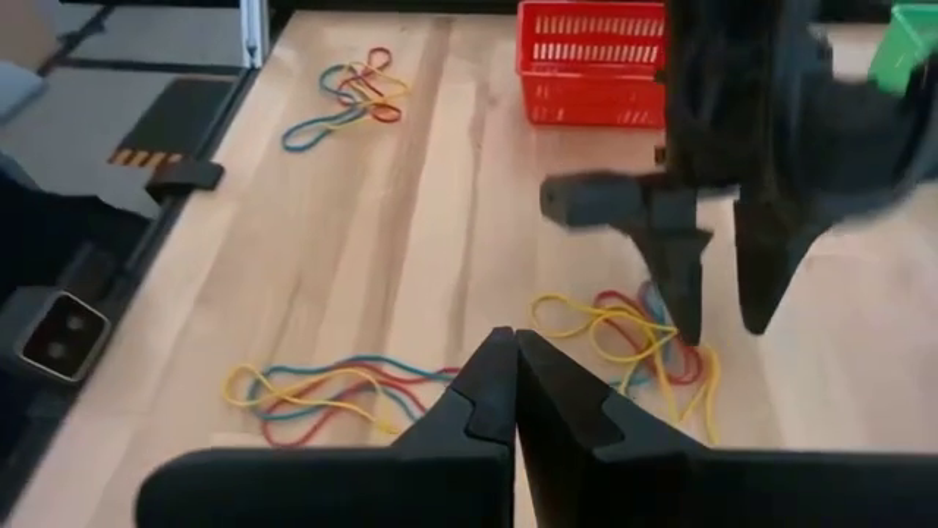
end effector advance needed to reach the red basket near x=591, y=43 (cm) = 40
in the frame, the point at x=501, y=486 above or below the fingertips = below
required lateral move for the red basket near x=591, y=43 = right
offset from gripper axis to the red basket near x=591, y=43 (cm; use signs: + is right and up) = 10, 10
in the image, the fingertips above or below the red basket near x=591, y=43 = below
